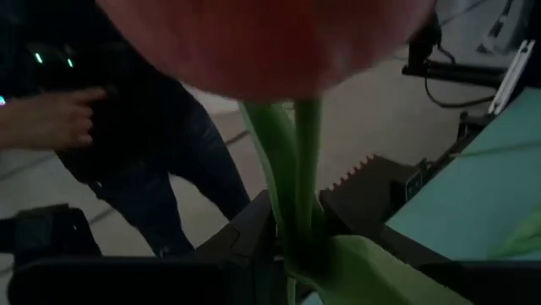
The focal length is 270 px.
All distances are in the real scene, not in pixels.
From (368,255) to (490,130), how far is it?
1.946ft

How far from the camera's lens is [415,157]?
1717 millimetres

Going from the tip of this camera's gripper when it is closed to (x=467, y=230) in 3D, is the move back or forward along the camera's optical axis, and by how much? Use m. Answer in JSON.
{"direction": "forward", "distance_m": 0.258}

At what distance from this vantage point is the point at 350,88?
2.726 m

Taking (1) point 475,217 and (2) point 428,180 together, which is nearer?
(1) point 475,217

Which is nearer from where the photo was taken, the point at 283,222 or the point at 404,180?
the point at 283,222

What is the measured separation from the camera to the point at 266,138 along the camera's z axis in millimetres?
80

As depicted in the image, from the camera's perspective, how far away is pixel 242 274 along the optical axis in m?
0.049

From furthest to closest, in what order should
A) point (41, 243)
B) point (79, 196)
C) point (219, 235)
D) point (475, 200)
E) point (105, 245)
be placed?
point (79, 196), point (105, 245), point (475, 200), point (41, 243), point (219, 235)

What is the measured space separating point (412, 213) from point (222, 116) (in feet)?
8.422

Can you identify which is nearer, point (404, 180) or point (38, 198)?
point (404, 180)

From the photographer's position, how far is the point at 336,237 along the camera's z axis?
0.268 ft

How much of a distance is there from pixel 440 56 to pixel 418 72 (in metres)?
0.068

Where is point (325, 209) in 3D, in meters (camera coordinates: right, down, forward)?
(0.018, 0.019, 0.093)

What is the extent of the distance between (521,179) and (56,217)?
2.216 ft

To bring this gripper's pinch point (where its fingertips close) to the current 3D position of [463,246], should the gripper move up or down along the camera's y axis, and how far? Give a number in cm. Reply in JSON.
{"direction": "down", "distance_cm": 10.2}

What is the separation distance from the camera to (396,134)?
6.423ft

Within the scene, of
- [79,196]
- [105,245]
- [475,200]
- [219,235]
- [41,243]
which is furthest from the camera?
[79,196]

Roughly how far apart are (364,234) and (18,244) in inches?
18.06

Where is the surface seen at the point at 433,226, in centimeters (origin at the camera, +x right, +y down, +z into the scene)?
(22.6, 10.2, 38.4)

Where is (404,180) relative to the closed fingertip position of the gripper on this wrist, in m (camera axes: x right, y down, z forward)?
(0.186, 0.022, 0.300)

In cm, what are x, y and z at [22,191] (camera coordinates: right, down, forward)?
(-238.7, 36.1, 258.1)

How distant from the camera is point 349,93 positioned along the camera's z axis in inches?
104.16

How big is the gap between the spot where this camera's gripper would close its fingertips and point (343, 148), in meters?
1.934

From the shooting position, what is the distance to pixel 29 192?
2538 millimetres

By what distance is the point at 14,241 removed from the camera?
0.350 metres

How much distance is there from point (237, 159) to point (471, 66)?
1666 millimetres
